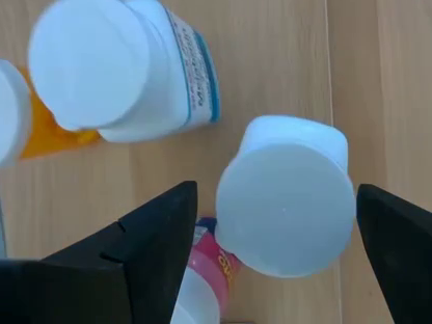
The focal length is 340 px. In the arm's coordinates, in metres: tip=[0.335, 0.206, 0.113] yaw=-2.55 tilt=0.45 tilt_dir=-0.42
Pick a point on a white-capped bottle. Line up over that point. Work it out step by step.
White-capped bottle: at (287, 204)
Spot straight below the gripper: (279, 198)
Offset right in the picture ≈ 0.005 m
Offset up in the picture ≈ 0.000 m
Picture right, in the arm's axes = (cos(yaw), sin(yaw)) = (cos(-2.55), sin(-2.55)) = (-0.830, -0.558)
Picture up, in the arm's axes = (-sin(yaw), cos(yaw)) = (0.558, -0.830)
Move = offset right · picture right + offset up · picture up = 0.005 · (-0.830, -0.558) + 0.000 · (0.558, -0.830) = (-0.004, -0.003) m
Goal = tip + move = (0.335, 0.206) + (-0.004, -0.003) = (0.331, 0.203) m
Length of the move = √((-0.004)² + (-0.003)²) = 0.005 m
Already lined up (within 0.02 m)? 0.005 < 0.02, so yes
